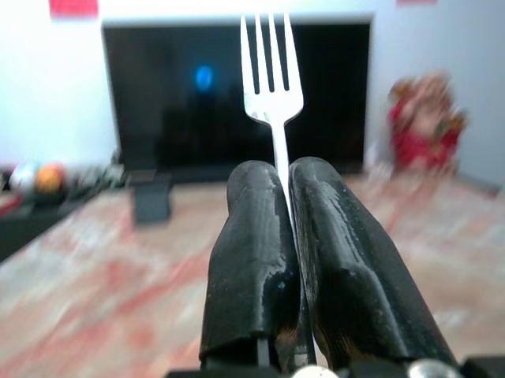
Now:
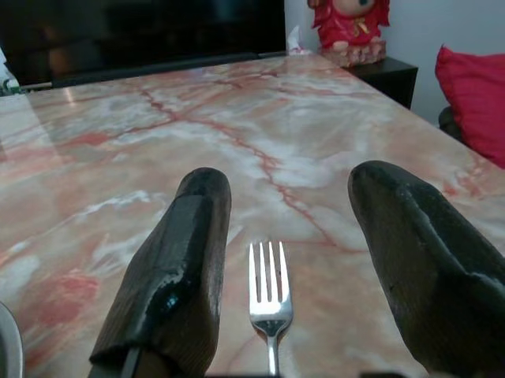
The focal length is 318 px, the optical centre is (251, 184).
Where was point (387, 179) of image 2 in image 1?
on the gripper
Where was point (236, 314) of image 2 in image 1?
out of view
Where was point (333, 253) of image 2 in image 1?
out of view
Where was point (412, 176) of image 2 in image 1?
on the gripper
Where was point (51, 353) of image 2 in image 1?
out of view
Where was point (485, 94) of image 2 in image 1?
out of view
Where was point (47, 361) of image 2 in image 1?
out of view
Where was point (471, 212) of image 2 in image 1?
out of view
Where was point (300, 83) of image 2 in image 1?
[474, 204]
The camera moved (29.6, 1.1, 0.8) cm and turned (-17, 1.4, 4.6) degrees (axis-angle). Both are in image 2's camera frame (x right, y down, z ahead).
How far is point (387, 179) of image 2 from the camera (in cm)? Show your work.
In image 1: it moves with the camera, so can't triangulate
Depth ≈ 8.1 cm
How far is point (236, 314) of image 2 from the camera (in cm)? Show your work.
In image 1: out of view, so can't triangulate
Depth ≈ 17.7 cm
